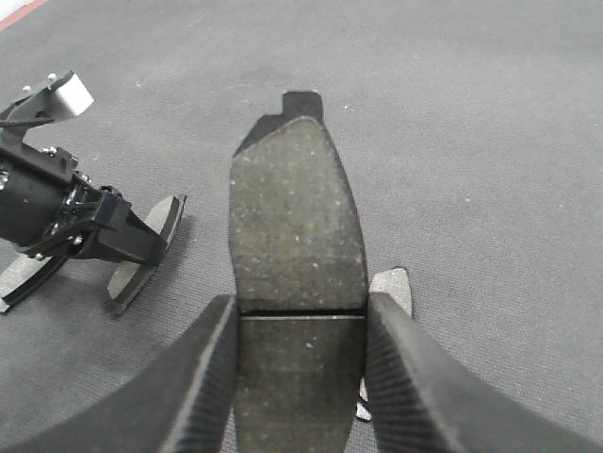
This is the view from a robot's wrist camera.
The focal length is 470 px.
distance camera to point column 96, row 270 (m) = 0.407
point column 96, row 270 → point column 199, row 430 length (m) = 0.365
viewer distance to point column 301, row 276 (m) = 0.119
